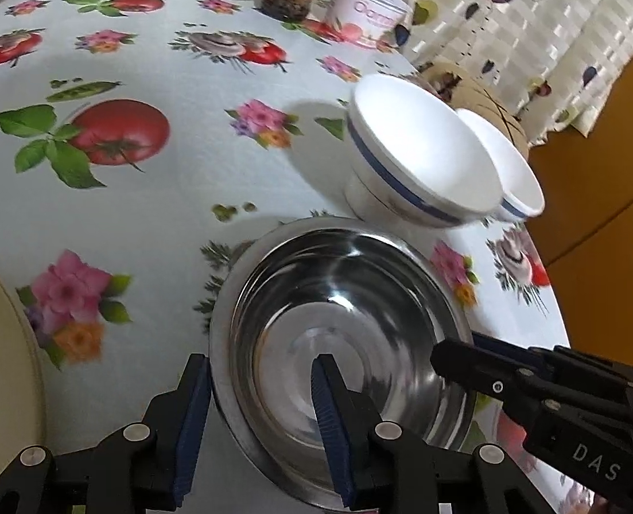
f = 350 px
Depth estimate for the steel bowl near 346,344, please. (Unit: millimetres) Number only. 177
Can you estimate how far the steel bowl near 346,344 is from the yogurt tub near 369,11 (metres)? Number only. 0.422
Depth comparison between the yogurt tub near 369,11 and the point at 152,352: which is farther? yogurt tub near 369,11
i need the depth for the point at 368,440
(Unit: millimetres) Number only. 75
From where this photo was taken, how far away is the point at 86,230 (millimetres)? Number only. 149
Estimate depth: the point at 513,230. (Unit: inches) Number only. 13.1
